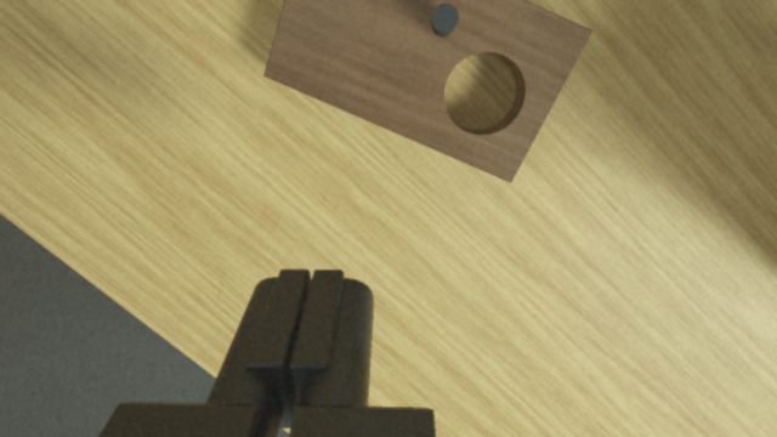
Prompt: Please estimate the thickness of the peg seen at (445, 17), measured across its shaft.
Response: 0.3 inches.

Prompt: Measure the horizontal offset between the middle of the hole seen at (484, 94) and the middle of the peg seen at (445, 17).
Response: 1.0 inches.

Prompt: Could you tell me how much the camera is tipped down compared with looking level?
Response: 70 deg.

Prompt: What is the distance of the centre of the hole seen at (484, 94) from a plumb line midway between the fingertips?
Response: 2.5 inches.

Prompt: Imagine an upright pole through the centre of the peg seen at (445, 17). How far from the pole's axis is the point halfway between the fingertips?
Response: 2.8 inches.

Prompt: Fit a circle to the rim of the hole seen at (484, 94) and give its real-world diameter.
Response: 1.1 inches.

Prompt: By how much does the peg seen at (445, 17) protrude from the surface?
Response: 0.6 inches.

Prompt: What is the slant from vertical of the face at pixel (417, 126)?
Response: 90 deg.

